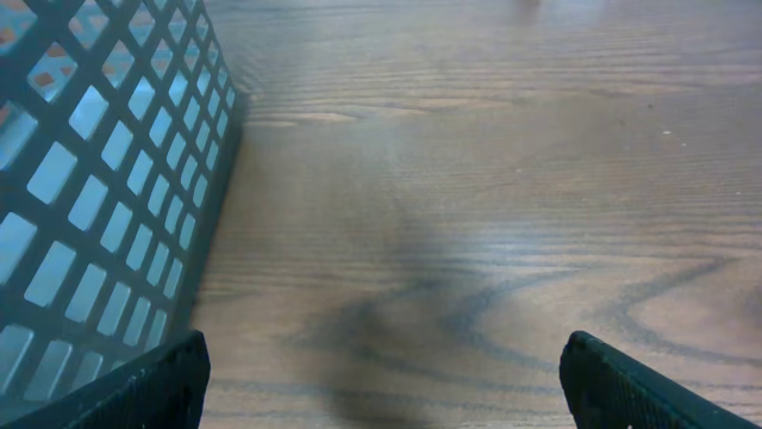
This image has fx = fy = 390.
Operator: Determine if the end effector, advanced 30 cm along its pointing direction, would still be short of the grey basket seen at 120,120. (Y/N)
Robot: N
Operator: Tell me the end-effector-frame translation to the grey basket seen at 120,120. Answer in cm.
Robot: 14.0 cm left, 2.8 cm up and 13.4 cm forward
